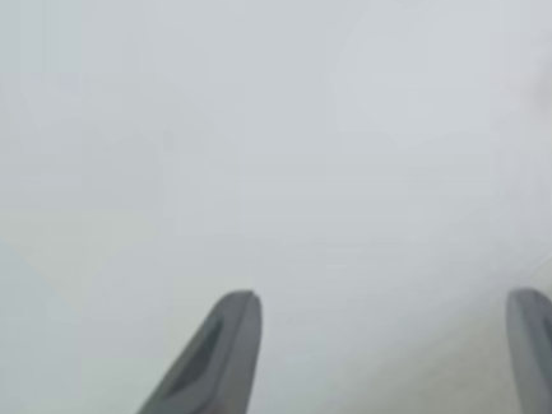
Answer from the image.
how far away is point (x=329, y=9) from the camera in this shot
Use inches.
approx. 20.3 inches
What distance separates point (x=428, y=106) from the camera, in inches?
approx. 22.3 inches
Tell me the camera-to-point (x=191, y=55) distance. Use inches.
approx. 18.9 inches
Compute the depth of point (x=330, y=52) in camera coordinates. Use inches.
approx. 20.5 inches
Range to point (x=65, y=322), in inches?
approx. 18.9 inches
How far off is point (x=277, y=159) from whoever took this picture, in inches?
approx. 20.5 inches
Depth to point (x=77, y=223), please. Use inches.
approx. 18.6 inches
